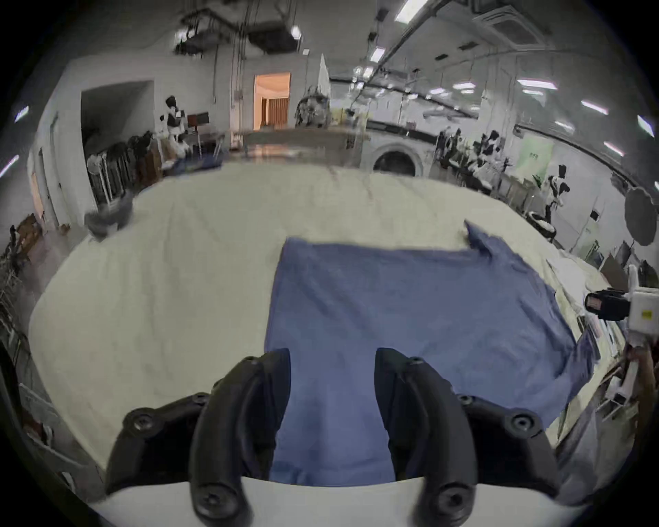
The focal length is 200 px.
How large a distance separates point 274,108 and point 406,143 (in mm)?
5692

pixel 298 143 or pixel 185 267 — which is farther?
pixel 298 143

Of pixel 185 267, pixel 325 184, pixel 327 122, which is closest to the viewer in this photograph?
pixel 185 267

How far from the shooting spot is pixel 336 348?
0.705 ft

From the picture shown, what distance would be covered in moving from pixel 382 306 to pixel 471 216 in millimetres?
587

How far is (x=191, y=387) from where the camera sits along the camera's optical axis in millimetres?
153

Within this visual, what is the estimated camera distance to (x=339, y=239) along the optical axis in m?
0.38

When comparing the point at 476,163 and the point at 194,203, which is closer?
the point at 194,203

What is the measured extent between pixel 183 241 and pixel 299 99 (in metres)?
6.31

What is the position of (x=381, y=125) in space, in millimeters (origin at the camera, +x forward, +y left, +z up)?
(1134, -368, 991)

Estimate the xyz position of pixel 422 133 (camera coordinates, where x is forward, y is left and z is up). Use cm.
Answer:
(114.2, -68.7, 97.4)

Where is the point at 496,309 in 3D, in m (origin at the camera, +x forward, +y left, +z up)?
(0.269, -0.308, -0.084)

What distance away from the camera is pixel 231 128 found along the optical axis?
426.8 centimetres

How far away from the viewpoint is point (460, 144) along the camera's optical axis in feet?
15.44

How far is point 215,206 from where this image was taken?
1.442 ft

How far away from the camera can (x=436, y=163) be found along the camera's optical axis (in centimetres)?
558.4

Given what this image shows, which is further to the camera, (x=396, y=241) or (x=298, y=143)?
(x=298, y=143)

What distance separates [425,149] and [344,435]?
1.66m

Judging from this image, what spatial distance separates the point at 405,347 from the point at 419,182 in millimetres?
842

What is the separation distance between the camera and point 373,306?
265 millimetres

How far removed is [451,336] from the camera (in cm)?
23.4

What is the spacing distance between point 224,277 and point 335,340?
0.621 feet

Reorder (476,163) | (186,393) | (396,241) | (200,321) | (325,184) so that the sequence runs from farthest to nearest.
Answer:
(476,163) > (325,184) > (396,241) > (200,321) > (186,393)
